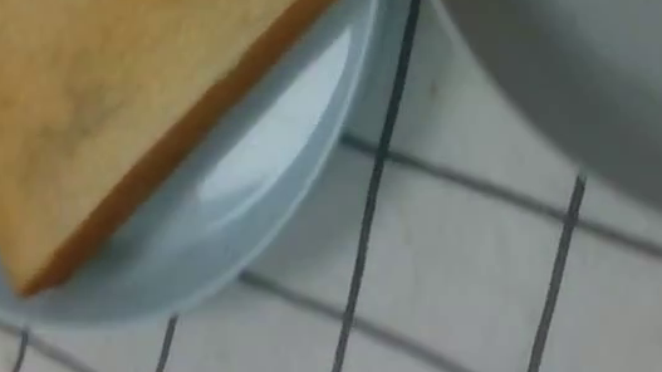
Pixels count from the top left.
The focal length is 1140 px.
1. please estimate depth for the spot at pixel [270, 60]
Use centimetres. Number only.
28
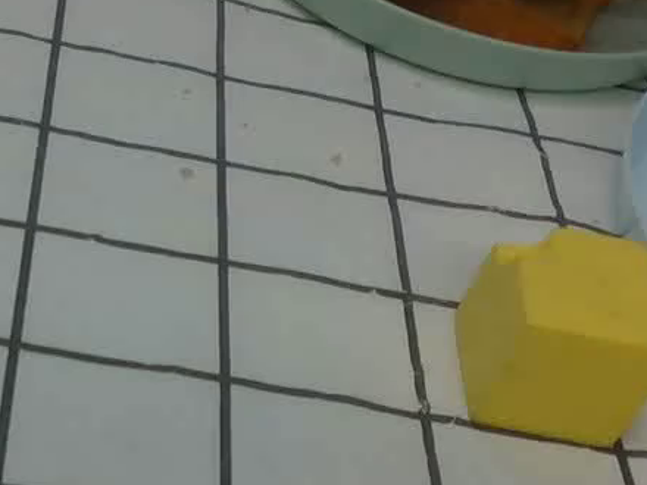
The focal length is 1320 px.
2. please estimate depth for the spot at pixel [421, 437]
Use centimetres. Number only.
29
